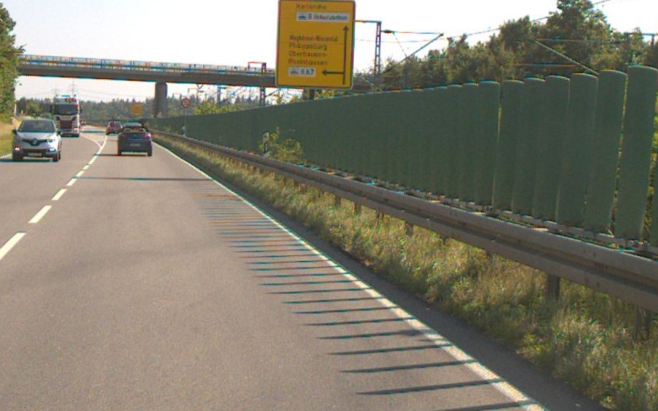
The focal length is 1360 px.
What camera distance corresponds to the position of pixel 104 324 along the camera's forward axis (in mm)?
10289

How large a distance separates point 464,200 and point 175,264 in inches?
126

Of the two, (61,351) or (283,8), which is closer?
(61,351)

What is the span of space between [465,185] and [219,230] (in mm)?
5501

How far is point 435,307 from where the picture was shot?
11.9 m

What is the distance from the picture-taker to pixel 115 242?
56.4ft

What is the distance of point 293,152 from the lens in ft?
94.3

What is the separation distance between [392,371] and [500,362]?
0.89 meters

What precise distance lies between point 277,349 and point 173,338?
754 mm

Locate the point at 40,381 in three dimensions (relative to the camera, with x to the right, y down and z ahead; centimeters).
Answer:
(-171, 100, 802)

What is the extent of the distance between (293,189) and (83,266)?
1421 centimetres

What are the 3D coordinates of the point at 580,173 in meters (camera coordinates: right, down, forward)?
(2.04, -0.25, 11.43)

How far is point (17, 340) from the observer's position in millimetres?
9369

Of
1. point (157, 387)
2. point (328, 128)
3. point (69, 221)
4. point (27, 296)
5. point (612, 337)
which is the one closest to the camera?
point (157, 387)

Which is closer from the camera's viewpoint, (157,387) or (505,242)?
(157,387)

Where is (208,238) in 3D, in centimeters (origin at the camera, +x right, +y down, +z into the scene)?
(-159, 43, 1806)

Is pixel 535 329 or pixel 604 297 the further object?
pixel 604 297

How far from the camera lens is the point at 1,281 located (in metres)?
12.7

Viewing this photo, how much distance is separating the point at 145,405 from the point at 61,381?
0.72m

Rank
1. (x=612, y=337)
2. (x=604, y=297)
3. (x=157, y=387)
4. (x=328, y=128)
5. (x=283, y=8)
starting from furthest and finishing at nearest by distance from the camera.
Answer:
(x=283, y=8), (x=328, y=128), (x=604, y=297), (x=612, y=337), (x=157, y=387)

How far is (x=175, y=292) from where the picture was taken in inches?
487

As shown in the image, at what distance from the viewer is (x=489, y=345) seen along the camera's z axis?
32.5 feet

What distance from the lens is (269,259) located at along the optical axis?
51.0 feet
